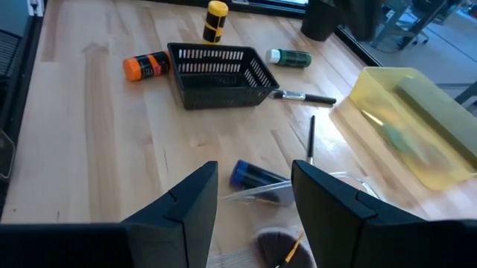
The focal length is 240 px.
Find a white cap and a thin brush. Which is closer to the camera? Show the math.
White cap: at (272, 56), depth ≈ 49.7 cm
Thin brush: at (284, 253), depth ≈ 24.9 cm
Comparison: 24.9 < 49.7
Closer: thin brush
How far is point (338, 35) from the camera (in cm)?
73.5
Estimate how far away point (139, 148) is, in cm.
30.2
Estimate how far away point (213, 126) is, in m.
0.360
